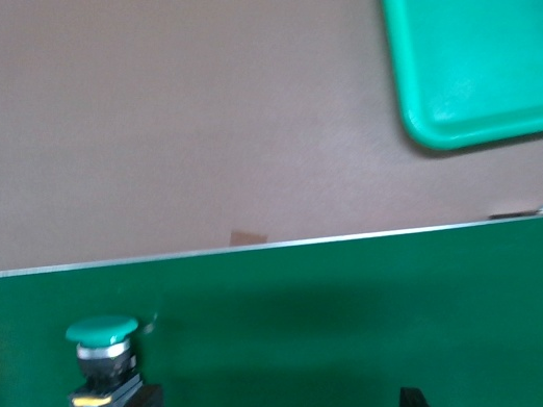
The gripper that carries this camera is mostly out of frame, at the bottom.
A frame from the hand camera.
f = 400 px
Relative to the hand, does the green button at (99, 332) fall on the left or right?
left
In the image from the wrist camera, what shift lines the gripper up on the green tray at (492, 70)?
14.6cm to the right, 17.7cm up
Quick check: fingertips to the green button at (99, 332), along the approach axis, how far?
7.1cm
